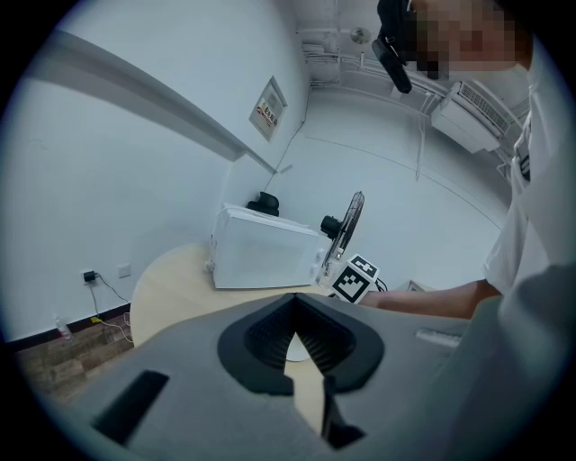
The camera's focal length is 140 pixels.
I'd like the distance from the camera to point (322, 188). About 1.70 m from the camera.
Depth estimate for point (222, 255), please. About 0.38 m.
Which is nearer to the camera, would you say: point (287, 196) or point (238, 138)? Should be point (238, 138).
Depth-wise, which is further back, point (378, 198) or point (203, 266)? Probably point (378, 198).
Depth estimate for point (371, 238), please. Its depth is about 1.56 m.
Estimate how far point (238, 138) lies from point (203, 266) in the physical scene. Straight line: 1.01 m.
